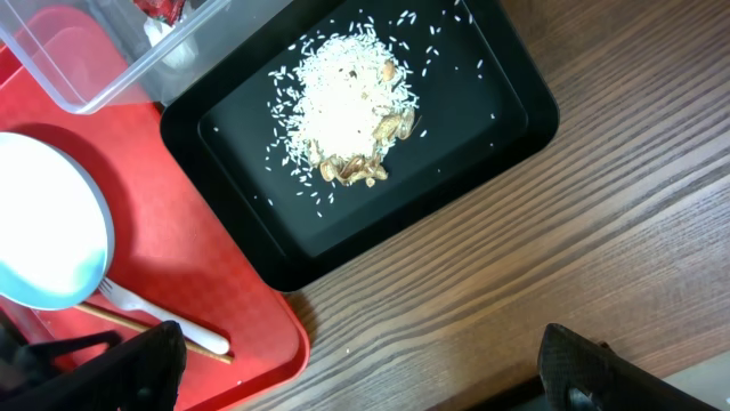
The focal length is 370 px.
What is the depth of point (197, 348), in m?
0.395
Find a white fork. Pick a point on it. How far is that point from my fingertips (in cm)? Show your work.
Where the fingertips would meet: pixel (360, 340), depth ≈ 9.5 cm
White fork: pixel (128, 301), depth ≈ 38.8 cm
Forward = object depth − fingertip depth = 38.8 − 9.5 = 29.3 cm
Right of the fingertips ≈ -24.6 cm
Down from the fingertips ≈ 6.8 cm
Straight-line distance = √(forward² + right² + down²) = √(29.3² + (-24.6)² + 6.8²) = 38.9 cm
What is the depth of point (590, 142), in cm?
29.5
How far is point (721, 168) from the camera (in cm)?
28.7
